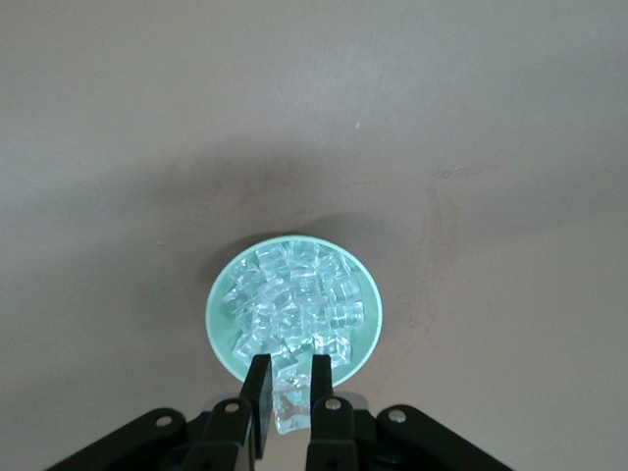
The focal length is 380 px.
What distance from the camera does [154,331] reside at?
343mm

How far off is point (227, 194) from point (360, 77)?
0.142 m

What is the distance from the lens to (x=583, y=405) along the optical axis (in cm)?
39.4

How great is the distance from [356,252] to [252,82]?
16.3 centimetres

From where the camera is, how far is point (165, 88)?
28.9 centimetres

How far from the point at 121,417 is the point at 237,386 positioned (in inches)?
4.68

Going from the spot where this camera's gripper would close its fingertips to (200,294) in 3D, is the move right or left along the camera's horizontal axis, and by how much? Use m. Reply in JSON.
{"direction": "left", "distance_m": 0.092}

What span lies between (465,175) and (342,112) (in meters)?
0.117

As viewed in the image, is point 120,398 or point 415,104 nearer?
point 415,104

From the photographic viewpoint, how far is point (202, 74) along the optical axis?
0.288 meters

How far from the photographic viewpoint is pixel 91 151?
0.299 metres

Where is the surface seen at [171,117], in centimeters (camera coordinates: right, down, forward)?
(-11.3, -9.4, 29.5)

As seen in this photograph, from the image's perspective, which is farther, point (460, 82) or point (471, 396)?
point (471, 396)

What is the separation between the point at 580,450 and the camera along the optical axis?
41.1 cm

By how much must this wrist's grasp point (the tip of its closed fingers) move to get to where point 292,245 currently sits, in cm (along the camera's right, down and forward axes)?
(-0.7, -5.3, 12.4)

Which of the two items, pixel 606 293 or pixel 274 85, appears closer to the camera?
pixel 274 85

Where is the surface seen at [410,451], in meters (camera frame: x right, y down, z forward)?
(0.024, 0.055, 0.097)

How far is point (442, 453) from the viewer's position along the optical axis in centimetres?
9.3

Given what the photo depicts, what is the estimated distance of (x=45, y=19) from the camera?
27.2cm

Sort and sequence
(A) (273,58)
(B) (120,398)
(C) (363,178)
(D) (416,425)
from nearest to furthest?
(D) (416,425), (A) (273,58), (C) (363,178), (B) (120,398)

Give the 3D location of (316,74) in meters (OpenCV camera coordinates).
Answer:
(0.000, -0.126, 0.293)

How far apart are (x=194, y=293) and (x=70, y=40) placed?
217mm

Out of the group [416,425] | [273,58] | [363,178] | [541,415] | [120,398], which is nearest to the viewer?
[416,425]

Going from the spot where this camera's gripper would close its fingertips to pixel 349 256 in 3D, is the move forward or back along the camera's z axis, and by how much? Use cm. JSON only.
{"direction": "forward", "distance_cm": 11.4}

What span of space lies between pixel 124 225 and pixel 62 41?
14.2 cm

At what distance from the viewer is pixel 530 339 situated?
368 mm

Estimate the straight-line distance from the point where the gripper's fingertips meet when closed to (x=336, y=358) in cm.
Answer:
15.8
